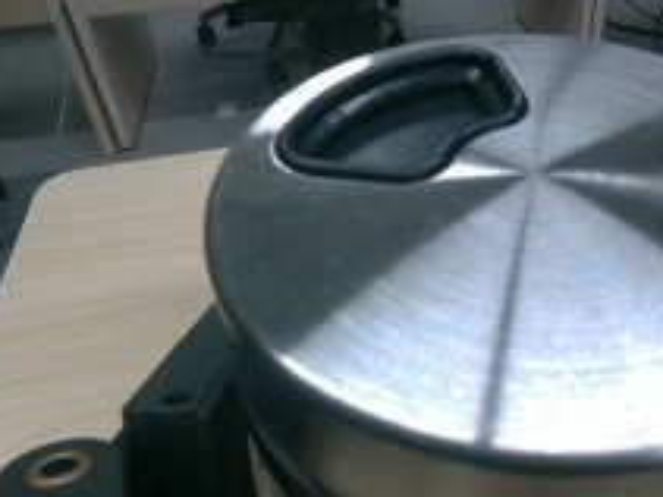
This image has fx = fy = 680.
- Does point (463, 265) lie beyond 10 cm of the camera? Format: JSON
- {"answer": false}
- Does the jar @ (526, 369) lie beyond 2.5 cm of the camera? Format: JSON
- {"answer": true}
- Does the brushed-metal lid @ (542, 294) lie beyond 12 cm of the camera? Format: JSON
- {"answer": false}
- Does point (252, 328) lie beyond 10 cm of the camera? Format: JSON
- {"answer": false}
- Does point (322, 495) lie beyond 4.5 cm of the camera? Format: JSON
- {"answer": true}
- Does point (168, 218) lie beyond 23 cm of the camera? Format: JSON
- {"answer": true}
